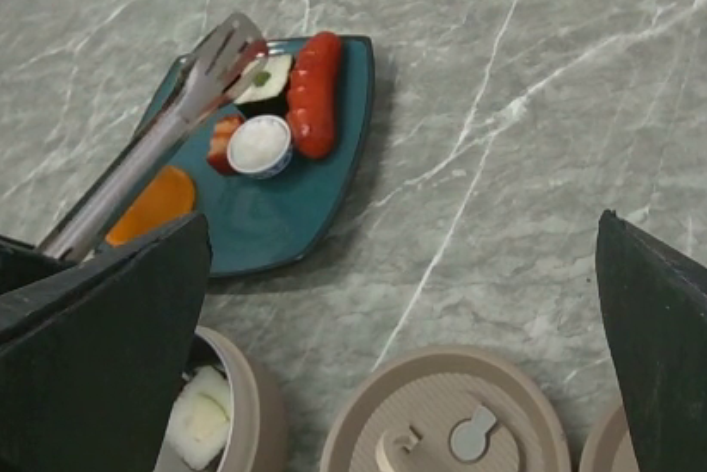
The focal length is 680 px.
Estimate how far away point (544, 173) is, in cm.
38.6
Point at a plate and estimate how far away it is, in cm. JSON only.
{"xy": [265, 224], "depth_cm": 41.1}
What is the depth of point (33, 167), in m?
0.54
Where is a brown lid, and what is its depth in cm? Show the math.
Position in the image: (446, 460)
Edge pixels: (324, 455), (568, 455)
Apparent size = 568 − 324 = 244 px
Physical size ≈ 11.2 cm
Depth = focal length × physical size / apparent size = 680 × 11.2 / 244 = 31.2 cm
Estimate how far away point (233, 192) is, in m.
0.44
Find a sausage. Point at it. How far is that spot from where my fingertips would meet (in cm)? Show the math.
Where the fingertips would meet: at (398, 232), depth ≈ 14.9 cm
Sausage: at (312, 90), depth ≈ 43.1 cm
Ahead = object depth − fingertip depth = 43.1 − 14.9 = 28.2 cm
Right of the fingertips ≈ -6.5 cm
Down from the fingertips ≈ -5.5 cm
Straight-line distance = √(ahead² + right² + down²) = √(28.2² + (-6.5)² + (-5.5)²) = 29.5 cm
